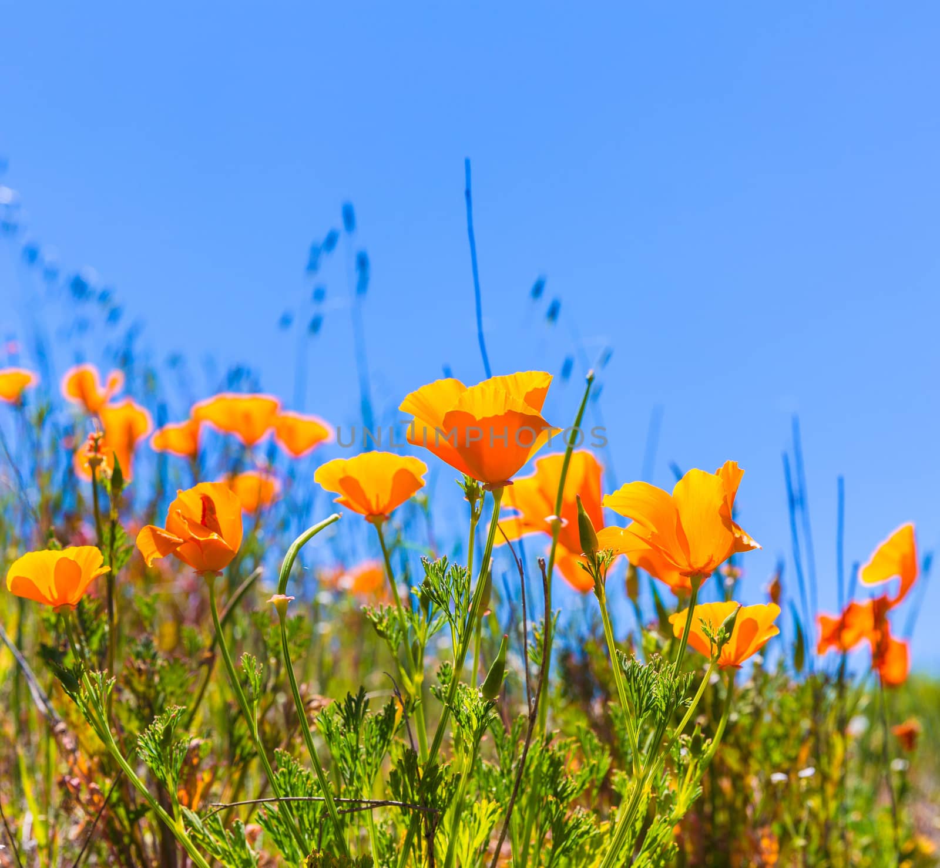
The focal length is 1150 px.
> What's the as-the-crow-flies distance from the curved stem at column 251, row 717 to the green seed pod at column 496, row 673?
That's roughly 8.6 cm.
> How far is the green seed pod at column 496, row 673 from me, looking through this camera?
It's about 39.8 cm away.
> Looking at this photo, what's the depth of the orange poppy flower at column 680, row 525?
About 41.2 cm.
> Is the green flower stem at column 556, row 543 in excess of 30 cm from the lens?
Yes
